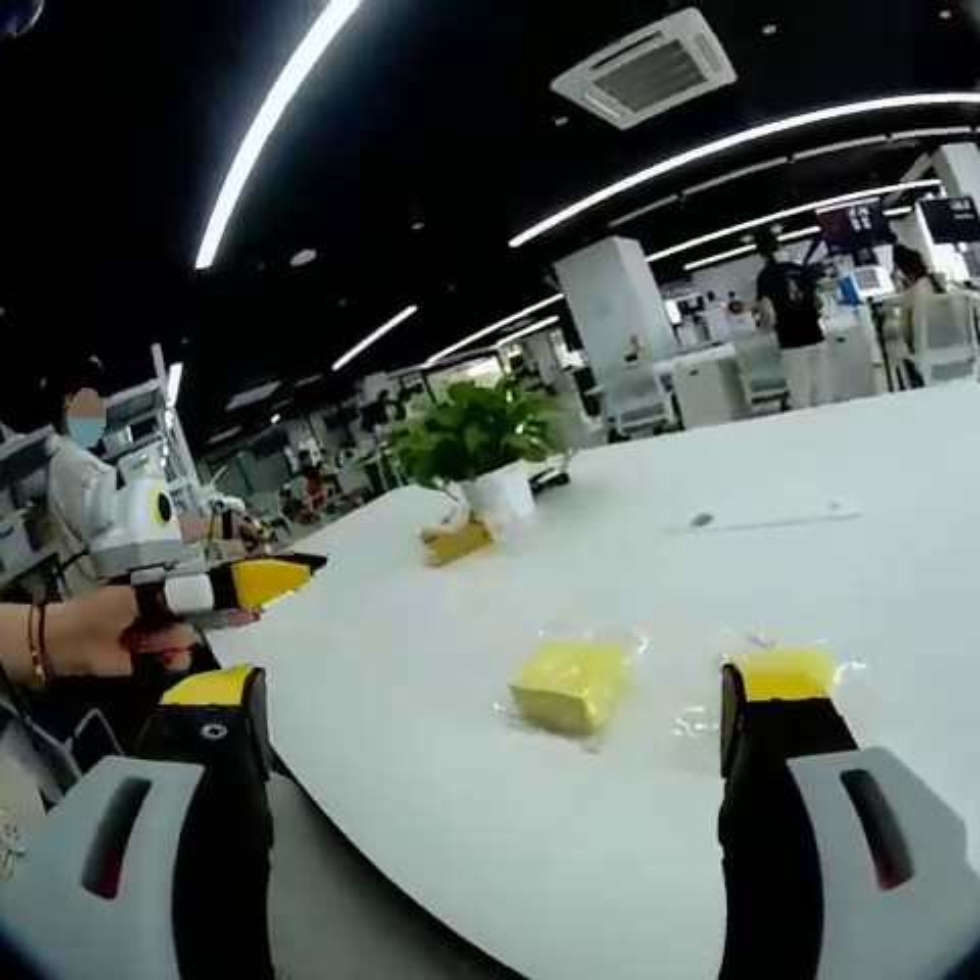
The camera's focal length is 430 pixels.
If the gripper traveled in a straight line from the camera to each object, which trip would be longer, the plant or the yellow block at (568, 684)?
the plant
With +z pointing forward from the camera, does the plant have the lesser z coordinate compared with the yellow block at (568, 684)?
no
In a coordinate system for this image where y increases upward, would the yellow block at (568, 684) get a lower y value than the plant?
yes
